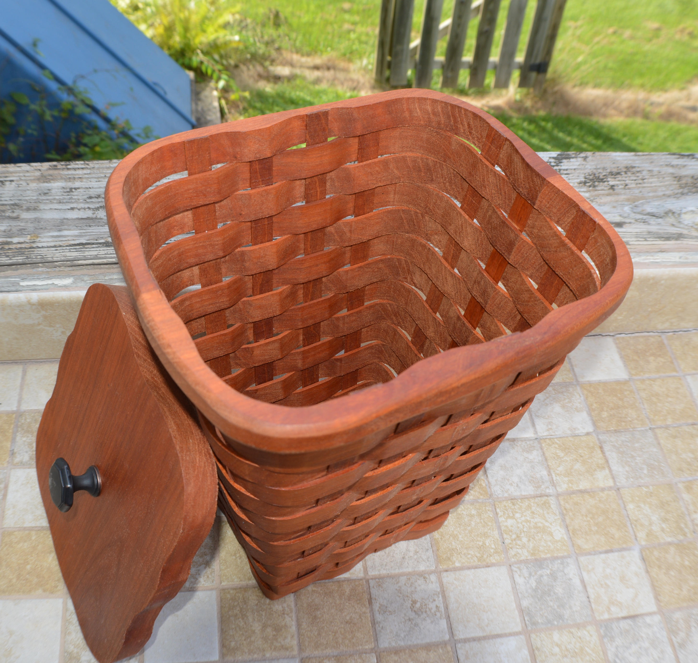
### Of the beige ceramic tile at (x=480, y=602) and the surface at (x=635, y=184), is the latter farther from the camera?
Yes.

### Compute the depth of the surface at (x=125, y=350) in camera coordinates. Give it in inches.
Depth: 22.2 inches.

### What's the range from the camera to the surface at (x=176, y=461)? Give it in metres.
Roughly 0.525 metres from the viewpoint.

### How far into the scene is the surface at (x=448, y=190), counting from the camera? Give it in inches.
Its depth is about 26.2 inches.

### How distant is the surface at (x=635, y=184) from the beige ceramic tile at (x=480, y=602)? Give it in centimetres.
That's roughly 43.5 centimetres.

